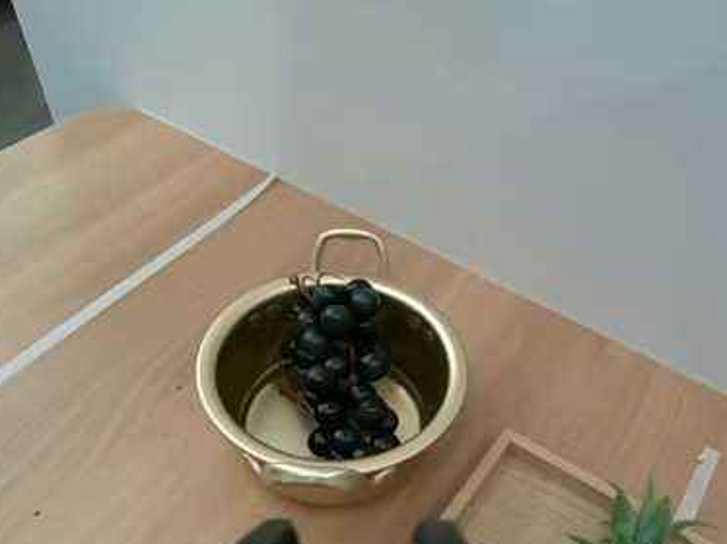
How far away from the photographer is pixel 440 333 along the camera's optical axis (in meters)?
0.493

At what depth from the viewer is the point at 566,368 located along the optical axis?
56.8 cm

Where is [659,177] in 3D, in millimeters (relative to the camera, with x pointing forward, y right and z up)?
(493, 198, 63)

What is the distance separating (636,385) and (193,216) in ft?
1.323

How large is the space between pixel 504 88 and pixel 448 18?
0.060 meters

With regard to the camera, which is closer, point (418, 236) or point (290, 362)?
point (290, 362)

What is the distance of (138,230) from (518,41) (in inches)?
14.00

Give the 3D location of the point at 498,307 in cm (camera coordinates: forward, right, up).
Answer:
(61.5, 11.2, -3.0)

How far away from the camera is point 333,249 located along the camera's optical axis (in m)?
0.662

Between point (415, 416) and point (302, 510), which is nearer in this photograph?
point (302, 510)

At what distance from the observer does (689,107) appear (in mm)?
456

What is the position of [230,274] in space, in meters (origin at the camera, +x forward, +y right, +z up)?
(0.633, -0.107, -0.004)

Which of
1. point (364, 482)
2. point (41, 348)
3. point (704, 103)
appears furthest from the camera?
point (41, 348)

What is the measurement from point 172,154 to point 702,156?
48.9 cm

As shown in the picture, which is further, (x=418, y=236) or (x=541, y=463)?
(x=418, y=236)

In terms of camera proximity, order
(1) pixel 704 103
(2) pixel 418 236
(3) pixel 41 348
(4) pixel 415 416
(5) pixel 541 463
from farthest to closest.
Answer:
(2) pixel 418 236 → (3) pixel 41 348 → (4) pixel 415 416 → (5) pixel 541 463 → (1) pixel 704 103

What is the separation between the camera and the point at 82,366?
0.555 meters

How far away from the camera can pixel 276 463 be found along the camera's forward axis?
0.390 m

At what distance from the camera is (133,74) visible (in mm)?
779

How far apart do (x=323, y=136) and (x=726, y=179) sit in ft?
1.102

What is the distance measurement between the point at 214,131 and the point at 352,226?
17.4cm

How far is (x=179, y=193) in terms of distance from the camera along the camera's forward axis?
71.0cm

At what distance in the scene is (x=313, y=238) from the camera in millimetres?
672
